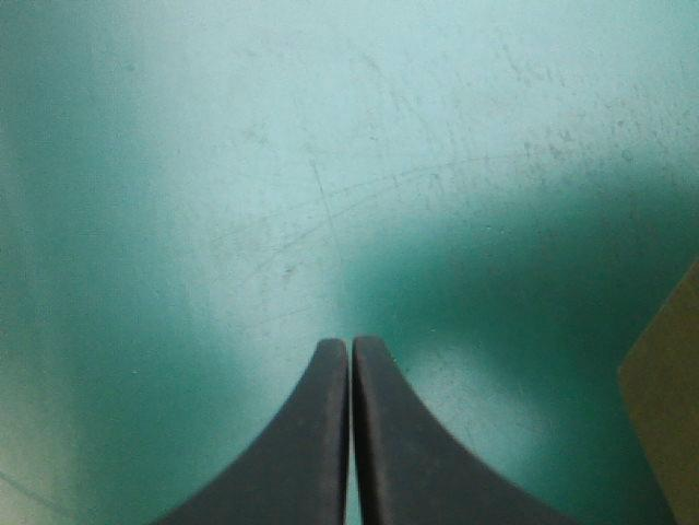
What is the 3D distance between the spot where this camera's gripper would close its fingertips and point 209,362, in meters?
0.184

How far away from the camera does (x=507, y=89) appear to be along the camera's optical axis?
0.369 metres

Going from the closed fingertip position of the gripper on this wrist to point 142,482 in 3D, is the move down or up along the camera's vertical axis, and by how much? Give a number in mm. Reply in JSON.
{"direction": "down", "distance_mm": 89}

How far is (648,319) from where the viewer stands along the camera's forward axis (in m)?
0.360

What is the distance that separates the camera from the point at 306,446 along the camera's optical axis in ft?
0.248

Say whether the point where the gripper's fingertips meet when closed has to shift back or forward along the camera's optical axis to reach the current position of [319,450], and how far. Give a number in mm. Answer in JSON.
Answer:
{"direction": "back", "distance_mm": 45}

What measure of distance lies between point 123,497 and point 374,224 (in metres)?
0.191

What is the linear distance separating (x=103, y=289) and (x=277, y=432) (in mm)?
230

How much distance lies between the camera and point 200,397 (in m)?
0.281

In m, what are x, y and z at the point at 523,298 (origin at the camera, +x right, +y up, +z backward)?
(0.112, -0.039, -0.340)

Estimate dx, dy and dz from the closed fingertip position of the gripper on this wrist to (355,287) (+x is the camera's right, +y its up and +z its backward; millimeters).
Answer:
(4, 2, -194)

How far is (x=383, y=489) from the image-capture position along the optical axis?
6.6cm

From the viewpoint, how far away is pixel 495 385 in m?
0.324

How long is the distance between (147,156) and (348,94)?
0.125m

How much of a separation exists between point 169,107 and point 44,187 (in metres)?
0.078

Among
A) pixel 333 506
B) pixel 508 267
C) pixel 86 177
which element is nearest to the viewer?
pixel 333 506

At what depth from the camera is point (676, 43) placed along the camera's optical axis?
16.41 inches

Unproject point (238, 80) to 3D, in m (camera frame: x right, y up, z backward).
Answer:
(-0.063, 0.092, -0.320)

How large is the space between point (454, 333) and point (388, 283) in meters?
0.050

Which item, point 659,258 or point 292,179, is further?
point 659,258

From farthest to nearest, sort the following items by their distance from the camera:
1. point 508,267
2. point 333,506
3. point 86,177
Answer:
point 508,267 → point 86,177 → point 333,506

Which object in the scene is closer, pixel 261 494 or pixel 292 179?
pixel 261 494

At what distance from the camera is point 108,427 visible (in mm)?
267

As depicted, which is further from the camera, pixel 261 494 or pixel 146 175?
pixel 146 175

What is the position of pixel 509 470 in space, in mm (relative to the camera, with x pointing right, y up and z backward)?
(95, -136, -316)

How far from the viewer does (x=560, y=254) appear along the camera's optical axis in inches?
13.90

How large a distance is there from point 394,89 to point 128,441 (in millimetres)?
252
